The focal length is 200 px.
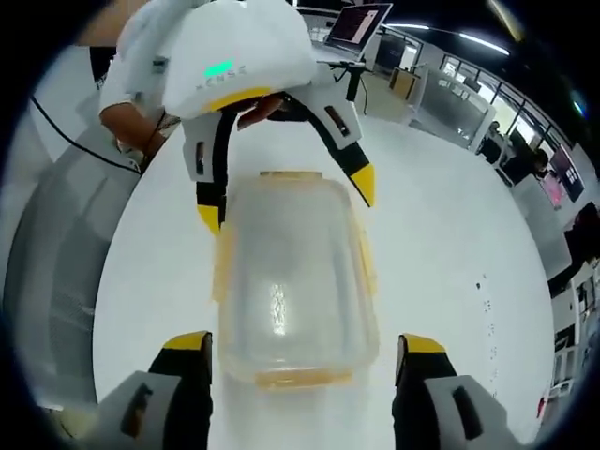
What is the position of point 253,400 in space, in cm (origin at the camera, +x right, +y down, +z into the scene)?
(-4.5, 15.3, 13.8)

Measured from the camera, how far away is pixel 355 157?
0.14 meters

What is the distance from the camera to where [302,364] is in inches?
6.27

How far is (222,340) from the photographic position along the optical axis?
16.5cm

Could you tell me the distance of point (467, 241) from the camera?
10.02 inches

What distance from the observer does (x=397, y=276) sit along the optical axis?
8.49 inches

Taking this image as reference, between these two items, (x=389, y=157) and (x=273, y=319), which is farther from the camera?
(x=389, y=157)

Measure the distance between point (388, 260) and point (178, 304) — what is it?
0.25 meters

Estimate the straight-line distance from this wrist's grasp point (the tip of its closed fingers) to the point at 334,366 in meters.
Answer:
0.08

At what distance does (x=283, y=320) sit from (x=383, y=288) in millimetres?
117

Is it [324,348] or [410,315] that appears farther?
[410,315]

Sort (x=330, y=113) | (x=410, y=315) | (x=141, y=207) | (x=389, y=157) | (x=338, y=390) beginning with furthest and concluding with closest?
(x=389, y=157) > (x=141, y=207) > (x=410, y=315) > (x=338, y=390) > (x=330, y=113)

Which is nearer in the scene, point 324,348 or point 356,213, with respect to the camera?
point 324,348

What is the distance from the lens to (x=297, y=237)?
0.23m

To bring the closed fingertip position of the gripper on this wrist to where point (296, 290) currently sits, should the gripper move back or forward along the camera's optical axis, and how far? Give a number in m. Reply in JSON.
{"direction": "forward", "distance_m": 0.069}

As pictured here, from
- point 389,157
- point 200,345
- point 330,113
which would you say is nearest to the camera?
point 200,345

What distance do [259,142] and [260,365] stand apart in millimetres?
352

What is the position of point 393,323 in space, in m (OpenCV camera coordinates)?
(0.101, 0.092, 0.186)

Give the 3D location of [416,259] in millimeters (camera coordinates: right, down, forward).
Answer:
(154, 26, 229)

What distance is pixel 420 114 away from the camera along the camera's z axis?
802 mm

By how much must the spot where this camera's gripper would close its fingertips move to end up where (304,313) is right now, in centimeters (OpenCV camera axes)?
(-0.8, 1.8, 5.8)

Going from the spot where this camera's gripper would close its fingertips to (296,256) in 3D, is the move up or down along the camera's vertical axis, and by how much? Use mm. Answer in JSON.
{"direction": "up", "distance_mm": 37}

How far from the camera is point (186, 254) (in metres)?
0.21

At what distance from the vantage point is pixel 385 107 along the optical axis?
222.0 centimetres

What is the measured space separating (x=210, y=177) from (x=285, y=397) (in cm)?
20.7

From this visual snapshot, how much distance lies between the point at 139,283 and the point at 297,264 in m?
0.20

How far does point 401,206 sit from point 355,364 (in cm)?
23.1
